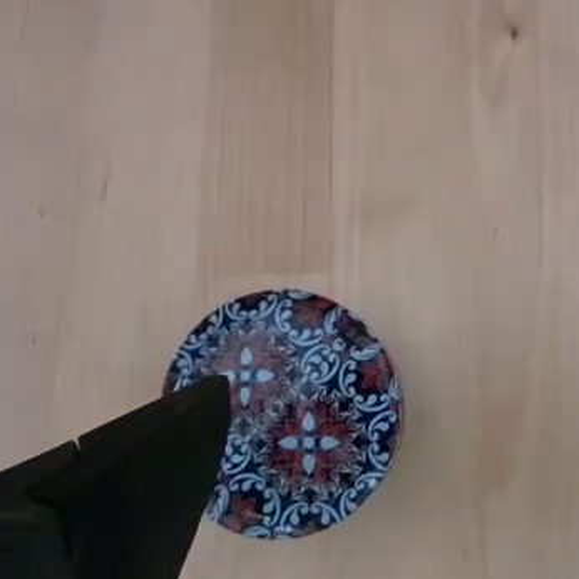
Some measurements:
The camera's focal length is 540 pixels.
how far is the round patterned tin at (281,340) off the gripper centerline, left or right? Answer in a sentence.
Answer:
Seen from the wrist camera, the round patterned tin is offset from the fingertips by 3.2 cm to the left.
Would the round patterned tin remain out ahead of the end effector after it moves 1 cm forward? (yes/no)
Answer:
yes
